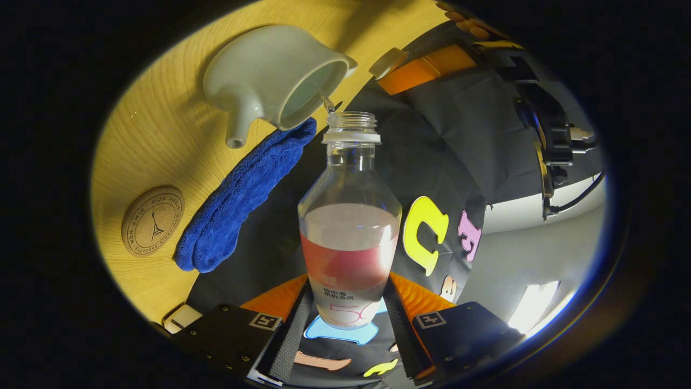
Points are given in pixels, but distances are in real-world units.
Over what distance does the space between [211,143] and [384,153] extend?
1.783ft

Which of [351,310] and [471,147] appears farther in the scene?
[471,147]

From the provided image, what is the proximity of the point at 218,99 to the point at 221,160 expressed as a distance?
0.410ft

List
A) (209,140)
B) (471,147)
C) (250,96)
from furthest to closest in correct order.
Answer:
1. (471,147)
2. (209,140)
3. (250,96)

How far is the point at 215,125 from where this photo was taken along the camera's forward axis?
0.106 m

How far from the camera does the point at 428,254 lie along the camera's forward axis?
712 mm

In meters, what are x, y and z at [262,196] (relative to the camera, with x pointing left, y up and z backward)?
(0.152, 0.005, -0.288)

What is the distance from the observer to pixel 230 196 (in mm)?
196

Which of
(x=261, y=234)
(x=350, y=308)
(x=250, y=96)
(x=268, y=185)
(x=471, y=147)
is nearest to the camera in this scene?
(x=250, y=96)

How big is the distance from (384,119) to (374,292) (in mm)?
599

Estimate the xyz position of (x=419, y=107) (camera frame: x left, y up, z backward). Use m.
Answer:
(-0.273, 0.390, -0.522)

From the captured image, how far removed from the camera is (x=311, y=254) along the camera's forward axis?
82 millimetres

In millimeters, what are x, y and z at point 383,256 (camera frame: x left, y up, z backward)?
(-18, -32, -80)

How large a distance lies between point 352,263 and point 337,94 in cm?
43.9

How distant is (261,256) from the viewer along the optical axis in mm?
406

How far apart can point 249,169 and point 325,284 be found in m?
0.206

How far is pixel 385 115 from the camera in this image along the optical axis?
0.533m

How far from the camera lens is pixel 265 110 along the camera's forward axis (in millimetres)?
65

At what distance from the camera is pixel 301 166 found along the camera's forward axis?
54.3 centimetres

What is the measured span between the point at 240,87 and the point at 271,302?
0.432 feet

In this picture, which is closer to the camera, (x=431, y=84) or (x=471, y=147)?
(x=431, y=84)

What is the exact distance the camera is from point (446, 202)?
68.2 cm

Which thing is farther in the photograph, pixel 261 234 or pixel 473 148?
pixel 473 148
